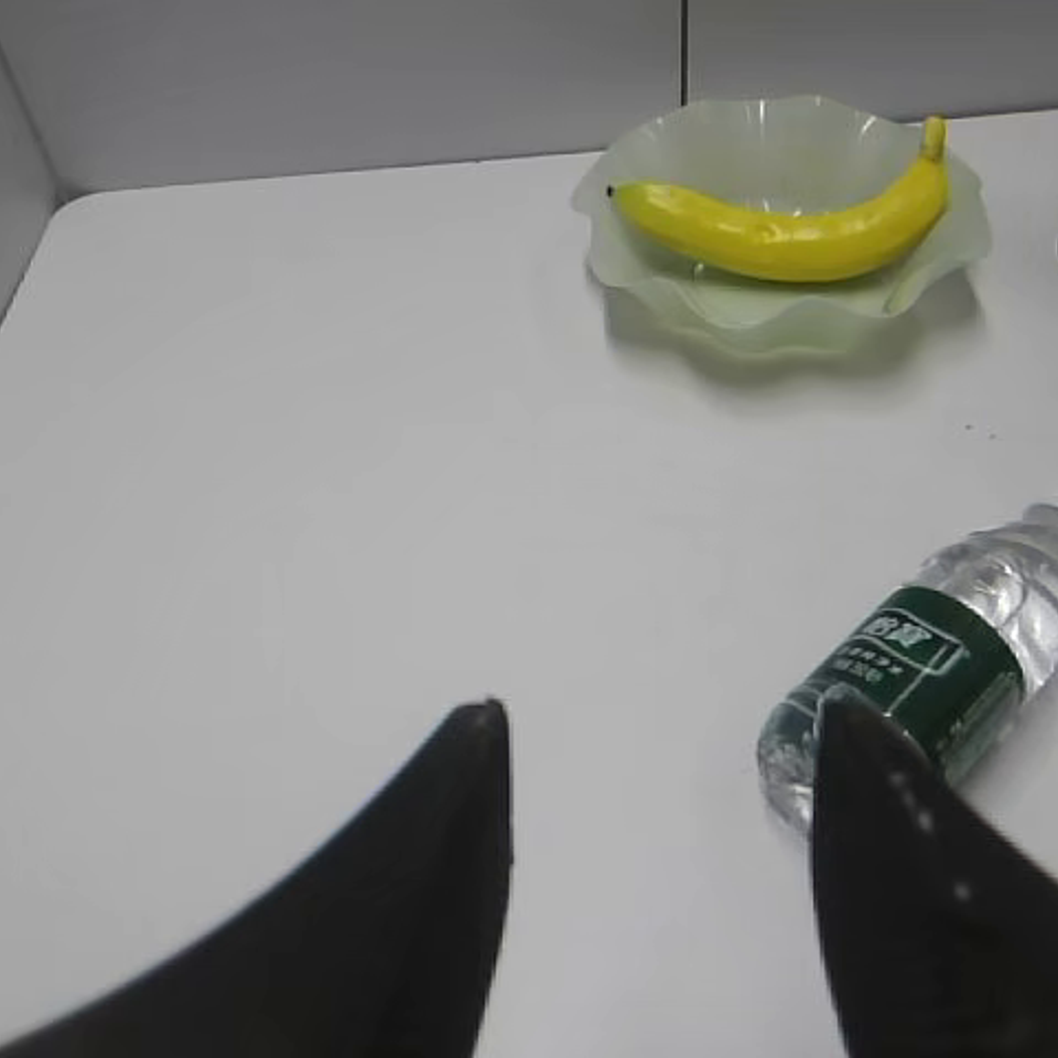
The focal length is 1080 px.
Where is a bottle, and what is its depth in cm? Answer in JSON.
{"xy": [966, 640], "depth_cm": 35.7}
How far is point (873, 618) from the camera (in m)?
0.373
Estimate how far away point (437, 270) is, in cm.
61.0
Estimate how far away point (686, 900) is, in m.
0.355
